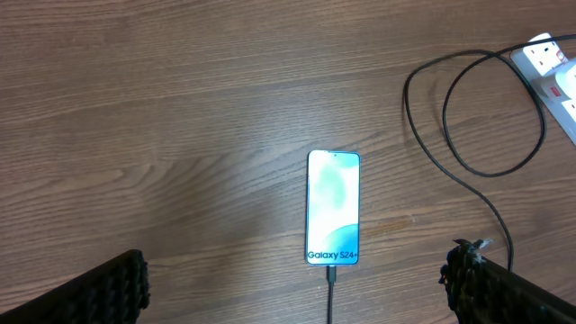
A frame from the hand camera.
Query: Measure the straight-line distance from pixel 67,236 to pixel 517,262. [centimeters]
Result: Around 64.8 centimeters
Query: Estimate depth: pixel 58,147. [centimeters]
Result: Around 37.6 centimeters
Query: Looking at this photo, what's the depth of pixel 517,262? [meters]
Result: Around 0.453 meters
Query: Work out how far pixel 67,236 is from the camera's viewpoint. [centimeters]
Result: Around 36.8 centimeters
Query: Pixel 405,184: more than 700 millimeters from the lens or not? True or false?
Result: False
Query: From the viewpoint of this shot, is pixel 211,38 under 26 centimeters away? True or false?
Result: False
